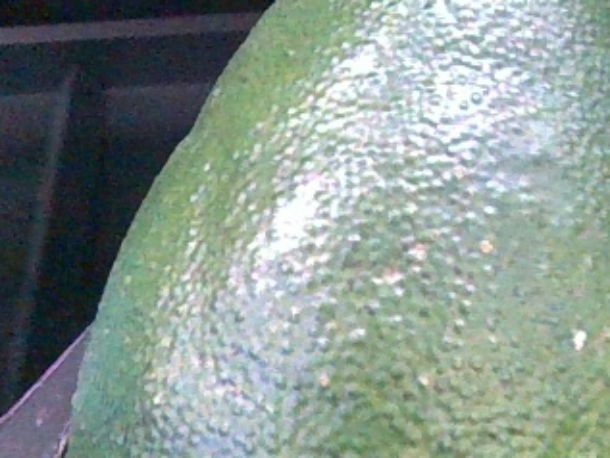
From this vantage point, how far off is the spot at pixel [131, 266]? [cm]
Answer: 6.9 cm.
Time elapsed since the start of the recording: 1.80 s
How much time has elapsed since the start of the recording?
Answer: 1.80 s
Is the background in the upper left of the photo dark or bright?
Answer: The background in the upper left is dark.
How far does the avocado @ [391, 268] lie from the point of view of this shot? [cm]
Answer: 6.1 cm.
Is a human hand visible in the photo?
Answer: No, none is visible.
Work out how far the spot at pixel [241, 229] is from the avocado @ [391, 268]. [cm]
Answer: 1.3 cm.
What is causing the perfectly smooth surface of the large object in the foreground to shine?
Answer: The surface is not smooth but covered in small bumps, and it shines because it is reflecting light.
